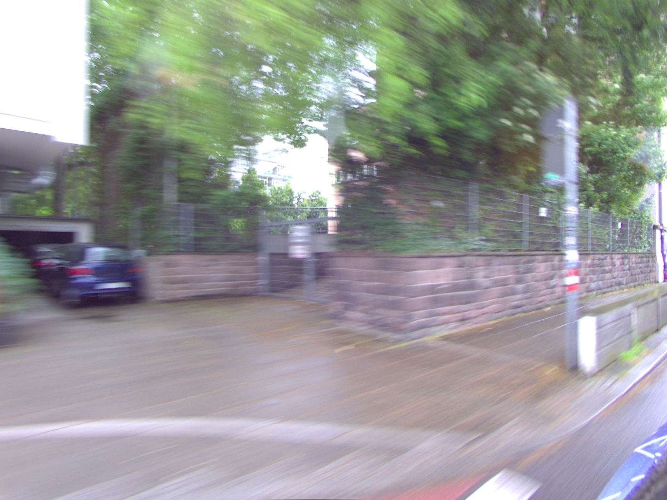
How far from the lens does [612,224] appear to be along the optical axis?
48.8 ft

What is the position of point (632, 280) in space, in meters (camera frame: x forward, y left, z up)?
(16.34, -11.43, -1.11)

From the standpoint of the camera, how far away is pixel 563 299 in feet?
36.8

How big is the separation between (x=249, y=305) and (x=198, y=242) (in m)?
2.89

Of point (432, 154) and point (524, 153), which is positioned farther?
point (524, 153)

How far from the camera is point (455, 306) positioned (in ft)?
24.4

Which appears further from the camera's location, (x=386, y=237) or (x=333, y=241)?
(x=333, y=241)

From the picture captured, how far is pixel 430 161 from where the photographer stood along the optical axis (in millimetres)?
7066

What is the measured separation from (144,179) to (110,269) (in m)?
3.74

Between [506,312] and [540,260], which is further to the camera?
[540,260]

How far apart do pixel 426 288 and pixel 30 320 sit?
7.68 m

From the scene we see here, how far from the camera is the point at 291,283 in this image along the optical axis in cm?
1347

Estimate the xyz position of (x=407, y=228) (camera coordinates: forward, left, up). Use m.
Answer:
(6.77, -1.19, 0.34)

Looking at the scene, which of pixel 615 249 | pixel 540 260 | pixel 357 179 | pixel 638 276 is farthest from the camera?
pixel 638 276

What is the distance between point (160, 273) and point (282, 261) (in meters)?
3.86

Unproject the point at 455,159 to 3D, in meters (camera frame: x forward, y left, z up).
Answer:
(8.23, -2.39, 1.72)

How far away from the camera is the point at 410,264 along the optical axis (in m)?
6.60

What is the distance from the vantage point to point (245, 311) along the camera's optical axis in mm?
9145

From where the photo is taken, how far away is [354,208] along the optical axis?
7616 millimetres

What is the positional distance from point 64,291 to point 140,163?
4046mm

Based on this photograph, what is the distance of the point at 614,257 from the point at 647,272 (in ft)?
16.4

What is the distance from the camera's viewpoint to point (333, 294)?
7.91 metres

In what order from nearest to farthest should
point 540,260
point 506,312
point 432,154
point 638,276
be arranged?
point 432,154, point 506,312, point 540,260, point 638,276
